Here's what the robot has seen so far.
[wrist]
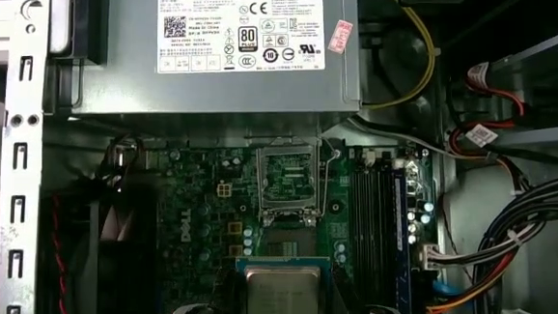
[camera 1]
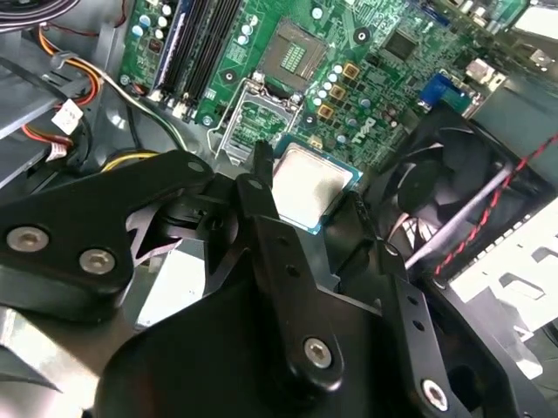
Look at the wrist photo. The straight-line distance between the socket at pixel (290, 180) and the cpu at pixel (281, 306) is 17.1 cm.
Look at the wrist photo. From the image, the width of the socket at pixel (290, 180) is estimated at 4.8 cm.
